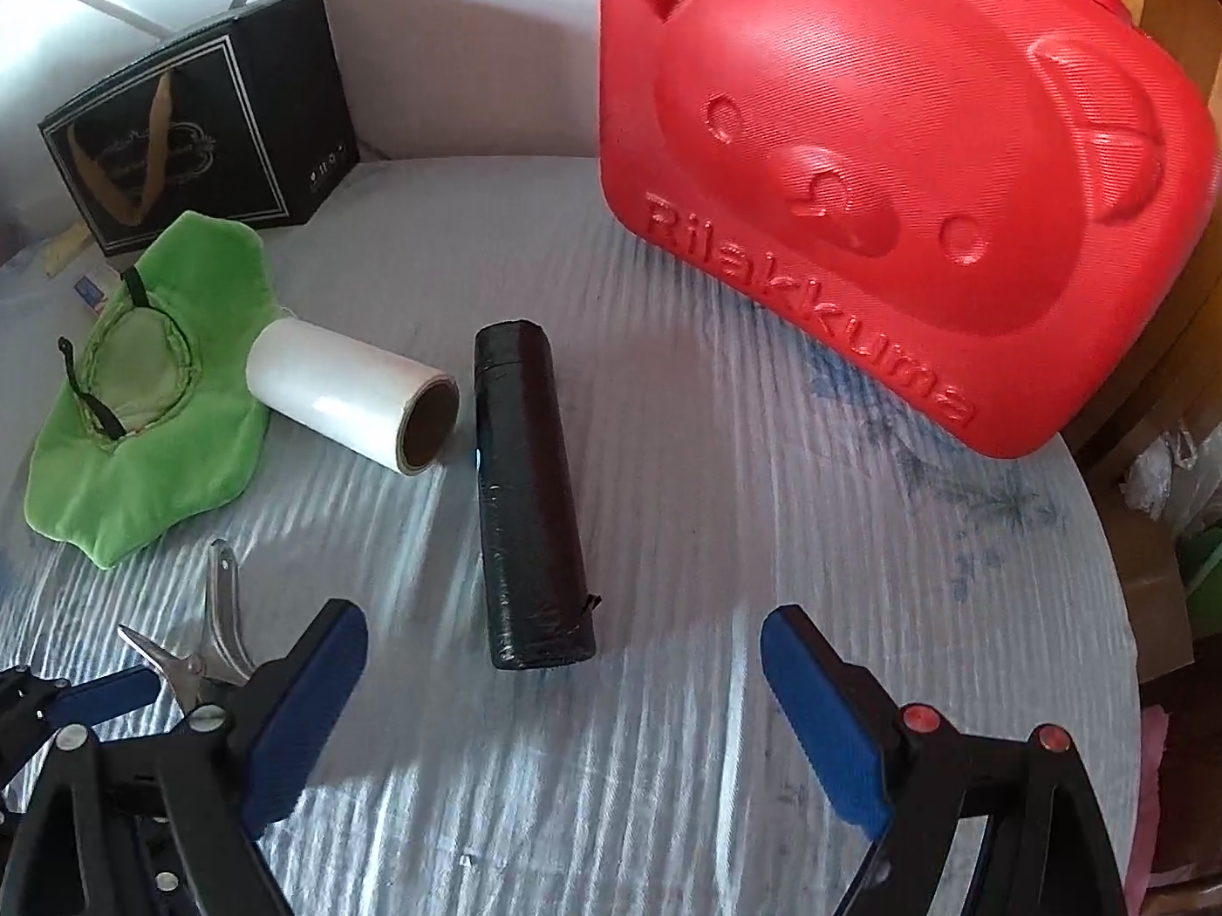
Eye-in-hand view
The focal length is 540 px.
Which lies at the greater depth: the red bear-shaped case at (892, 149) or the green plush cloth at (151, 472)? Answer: green plush cloth
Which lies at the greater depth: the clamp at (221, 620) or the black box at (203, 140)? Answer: black box
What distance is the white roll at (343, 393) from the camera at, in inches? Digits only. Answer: 8.1
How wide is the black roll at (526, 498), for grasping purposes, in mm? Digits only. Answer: 35
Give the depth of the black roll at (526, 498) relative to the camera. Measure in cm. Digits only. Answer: 19.4
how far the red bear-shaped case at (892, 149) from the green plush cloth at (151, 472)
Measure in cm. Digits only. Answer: 35.2
